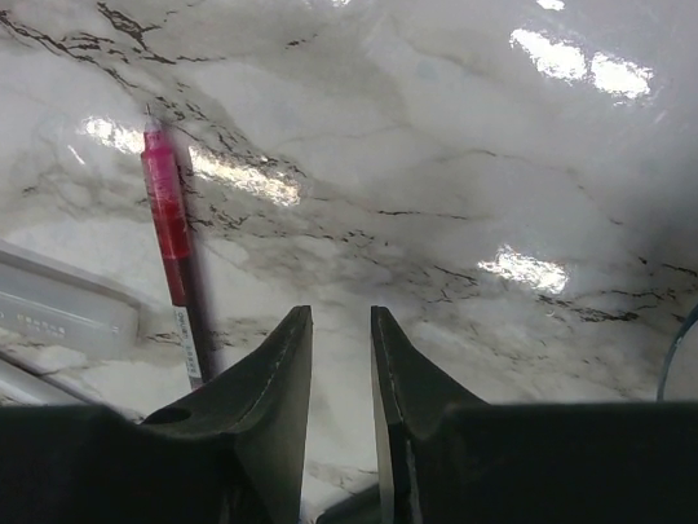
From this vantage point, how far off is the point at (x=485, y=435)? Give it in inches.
1.3
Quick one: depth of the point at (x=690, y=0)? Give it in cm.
11.3
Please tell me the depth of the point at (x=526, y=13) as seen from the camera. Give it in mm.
120
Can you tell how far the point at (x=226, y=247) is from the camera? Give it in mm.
167
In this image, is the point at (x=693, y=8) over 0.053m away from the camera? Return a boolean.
true
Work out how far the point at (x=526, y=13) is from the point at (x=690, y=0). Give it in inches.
1.4
